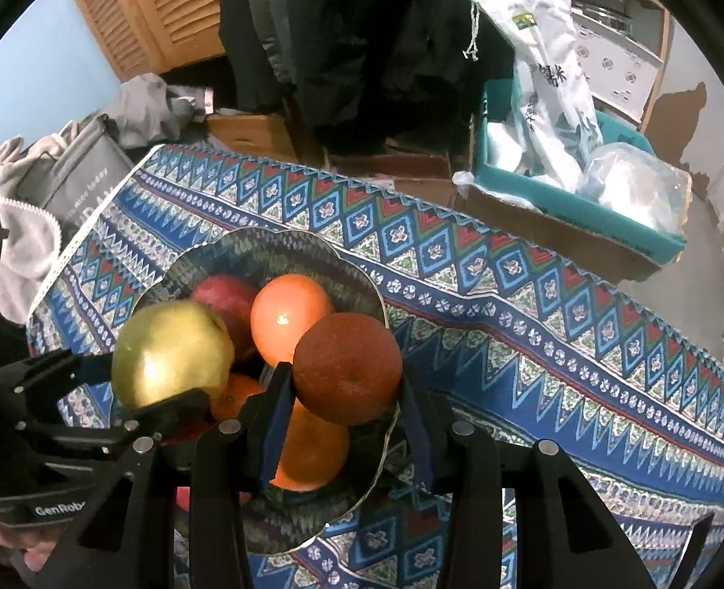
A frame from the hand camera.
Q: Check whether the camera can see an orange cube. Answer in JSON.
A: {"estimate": false}
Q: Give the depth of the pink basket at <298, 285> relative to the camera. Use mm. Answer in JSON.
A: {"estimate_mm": null}
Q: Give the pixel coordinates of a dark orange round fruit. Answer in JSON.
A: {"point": [348, 368]}
